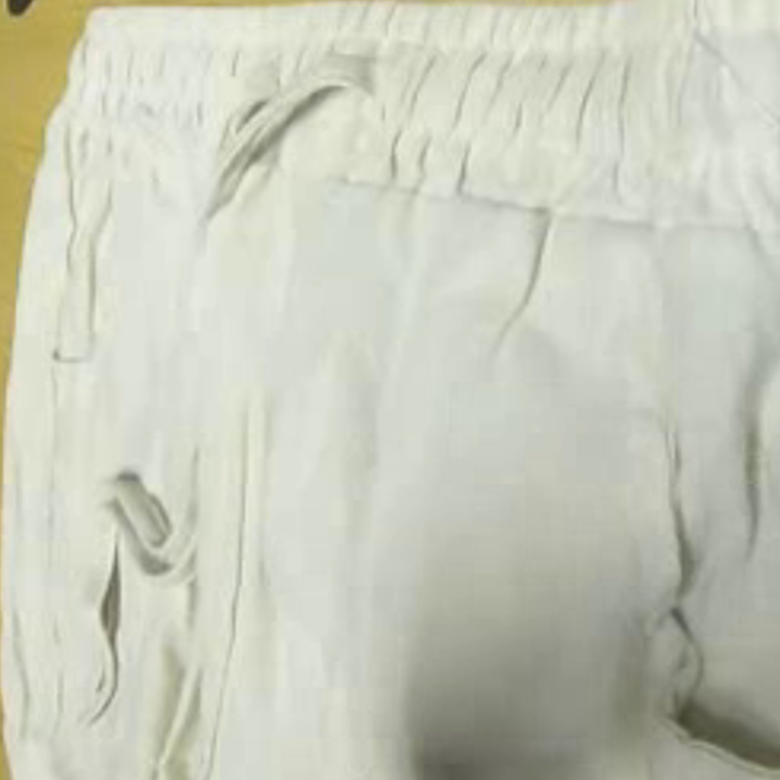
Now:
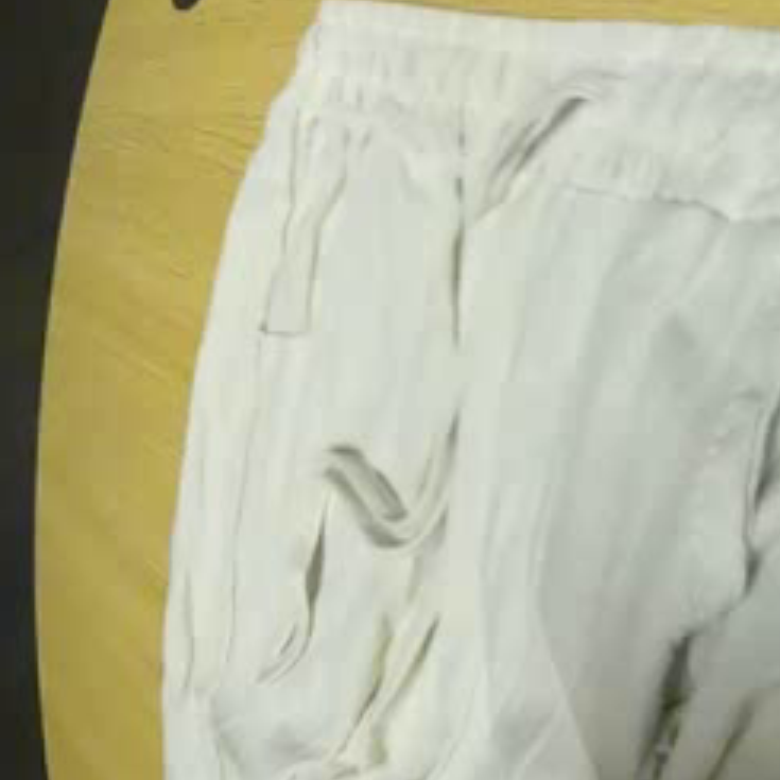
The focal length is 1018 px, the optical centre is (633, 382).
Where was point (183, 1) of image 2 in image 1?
[16, 7]
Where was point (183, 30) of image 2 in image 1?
[15, 38]
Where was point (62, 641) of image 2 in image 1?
out of view
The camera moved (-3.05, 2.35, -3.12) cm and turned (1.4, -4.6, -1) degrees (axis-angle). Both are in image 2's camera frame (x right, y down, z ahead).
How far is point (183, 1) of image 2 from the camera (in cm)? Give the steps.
Match in image 1: (16, 7)
Lens distortion: too large to triangulate
Depth by eye ≈ 48.0 cm
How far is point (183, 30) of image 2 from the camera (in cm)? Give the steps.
Match in image 1: (15, 38)
Lens distortion: too large to triangulate
Depth by eye ≈ 47.4 cm
